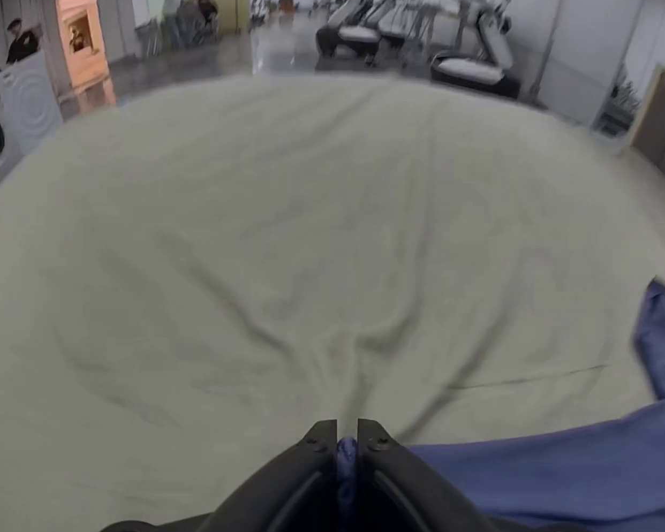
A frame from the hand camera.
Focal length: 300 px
<question>At what distance from the camera does the surface at (539, 369) appear in m? Format: JSON</question>
<answer>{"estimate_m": 0.179}</answer>
<question>Depth reading at the surface at (611, 242) in m? Format: JSON</question>
<answer>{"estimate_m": 0.289}</answer>
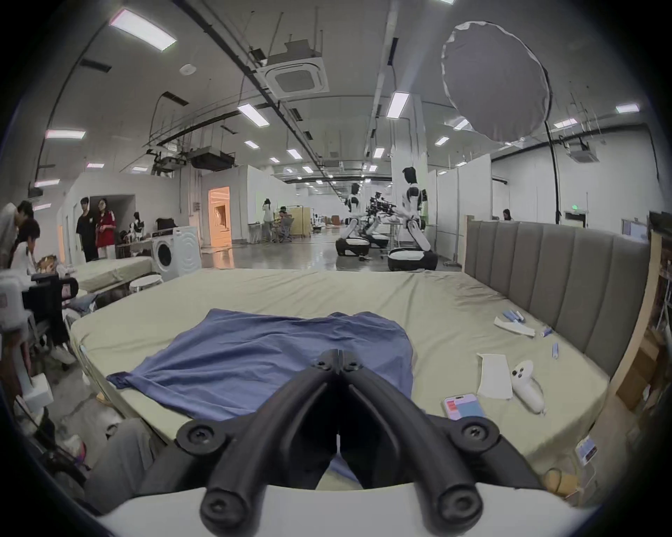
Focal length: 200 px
<question>At what distance from the camera does the surface at (460, 307) appear in m? Format: JSON</question>
<answer>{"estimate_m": 0.660}</answer>
<question>Depth reading at the surface at (202, 169) in m? Format: JSON</question>
<answer>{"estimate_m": 6.527}</answer>
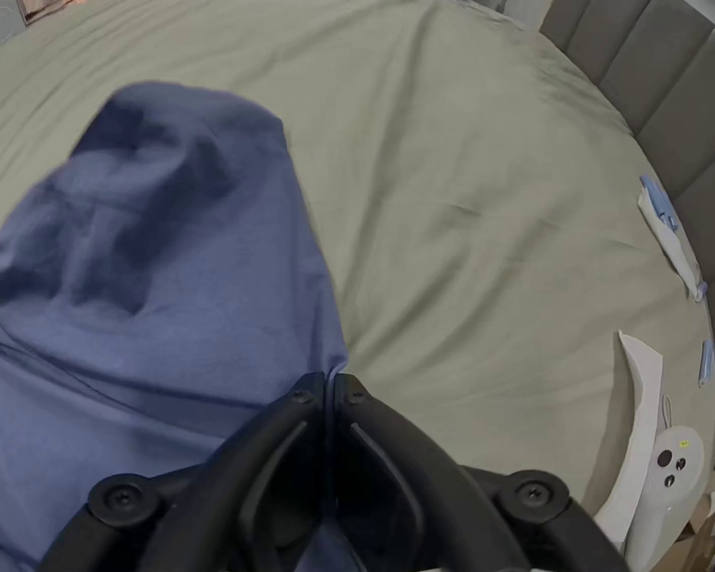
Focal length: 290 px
<question>At what distance from the camera does the surface at (469, 270) appear in m? Format: JSON</question>
<answer>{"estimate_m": 0.144}</answer>
<question>Depth reading at the surface at (209, 371) in m? Format: JSON</question>
<answer>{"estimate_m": 0.104}</answer>
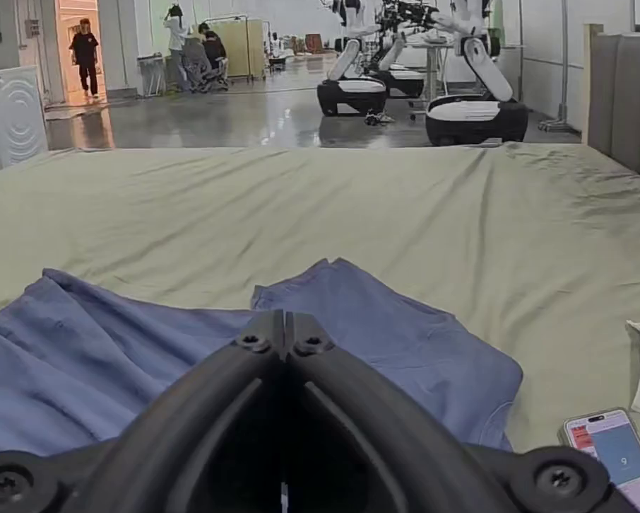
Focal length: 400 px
<question>At what distance from the camera does the surface at (240, 166) appear in m? Format: JSON</question>
<answer>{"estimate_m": 1.039}</answer>
<question>Depth reading at the surface at (534, 91) in m? Format: JSON</question>
<answer>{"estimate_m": 3.550}</answer>
